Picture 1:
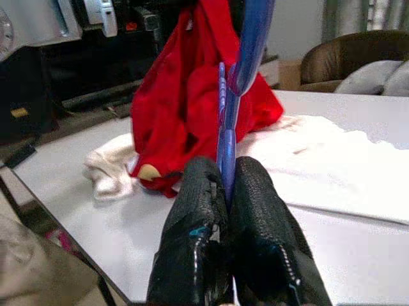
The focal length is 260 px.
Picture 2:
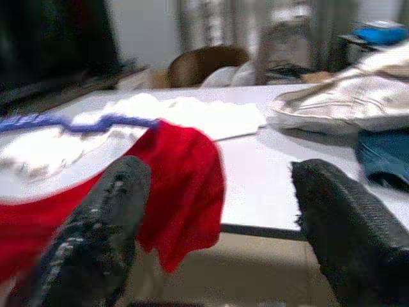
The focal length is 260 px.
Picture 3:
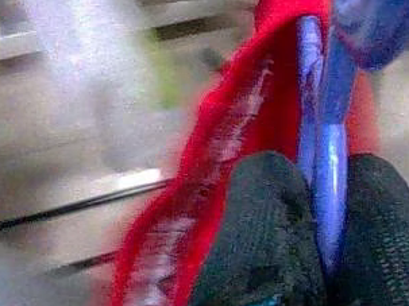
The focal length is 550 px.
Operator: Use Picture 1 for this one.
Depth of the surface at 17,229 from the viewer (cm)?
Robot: 49.8 centimetres
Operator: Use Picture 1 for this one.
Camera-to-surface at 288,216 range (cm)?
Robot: 6.6 centimetres
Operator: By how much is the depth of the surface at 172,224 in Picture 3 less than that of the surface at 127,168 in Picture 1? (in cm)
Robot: 28.0 centimetres
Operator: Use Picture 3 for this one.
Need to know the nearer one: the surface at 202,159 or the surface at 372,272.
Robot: the surface at 372,272
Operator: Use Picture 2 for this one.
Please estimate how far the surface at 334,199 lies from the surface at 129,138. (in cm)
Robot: 57.8 centimetres
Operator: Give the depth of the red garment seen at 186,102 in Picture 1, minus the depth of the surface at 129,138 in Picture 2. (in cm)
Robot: -30.6 centimetres
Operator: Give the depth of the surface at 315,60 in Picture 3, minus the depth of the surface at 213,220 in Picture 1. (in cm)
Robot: 4.4 centimetres
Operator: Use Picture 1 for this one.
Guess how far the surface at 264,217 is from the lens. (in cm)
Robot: 6.1 centimetres
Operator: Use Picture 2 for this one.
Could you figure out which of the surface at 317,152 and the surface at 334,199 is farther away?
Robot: the surface at 317,152
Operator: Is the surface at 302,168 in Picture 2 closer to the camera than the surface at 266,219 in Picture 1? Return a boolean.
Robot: false
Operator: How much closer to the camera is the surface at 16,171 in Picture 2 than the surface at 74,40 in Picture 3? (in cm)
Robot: 15.5 centimetres
